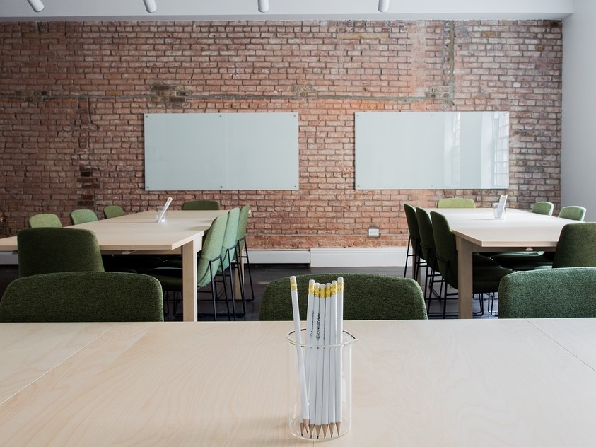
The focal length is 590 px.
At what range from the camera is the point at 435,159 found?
782 cm

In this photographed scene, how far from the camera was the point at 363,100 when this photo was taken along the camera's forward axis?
7.81 m

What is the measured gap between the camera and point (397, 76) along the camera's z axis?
25.5ft

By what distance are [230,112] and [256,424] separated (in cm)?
723

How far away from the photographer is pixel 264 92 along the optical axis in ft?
25.8

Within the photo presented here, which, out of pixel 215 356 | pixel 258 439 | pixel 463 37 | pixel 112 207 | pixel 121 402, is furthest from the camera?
pixel 463 37

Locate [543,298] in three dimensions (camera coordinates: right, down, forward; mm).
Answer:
(746, 227, 1762)

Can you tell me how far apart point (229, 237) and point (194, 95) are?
12.2 feet

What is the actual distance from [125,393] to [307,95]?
704 cm

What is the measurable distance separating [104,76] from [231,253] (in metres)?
3.75

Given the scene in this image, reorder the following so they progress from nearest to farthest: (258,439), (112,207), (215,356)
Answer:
(258,439)
(215,356)
(112,207)

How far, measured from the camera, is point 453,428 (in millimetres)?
904

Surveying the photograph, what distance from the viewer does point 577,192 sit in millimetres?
7336

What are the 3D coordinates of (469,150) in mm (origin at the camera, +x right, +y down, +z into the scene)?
(2287, -977, 7806)

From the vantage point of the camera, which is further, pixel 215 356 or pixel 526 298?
pixel 526 298

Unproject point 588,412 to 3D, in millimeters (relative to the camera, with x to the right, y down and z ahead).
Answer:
(480, 312, 952)

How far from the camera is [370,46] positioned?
7781mm

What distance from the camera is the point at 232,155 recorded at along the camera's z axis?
26.0ft

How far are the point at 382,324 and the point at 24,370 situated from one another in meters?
0.87

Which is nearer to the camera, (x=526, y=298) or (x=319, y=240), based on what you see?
(x=526, y=298)

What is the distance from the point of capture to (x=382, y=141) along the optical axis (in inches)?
308

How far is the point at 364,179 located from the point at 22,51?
484 cm

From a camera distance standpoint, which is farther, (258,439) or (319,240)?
(319,240)
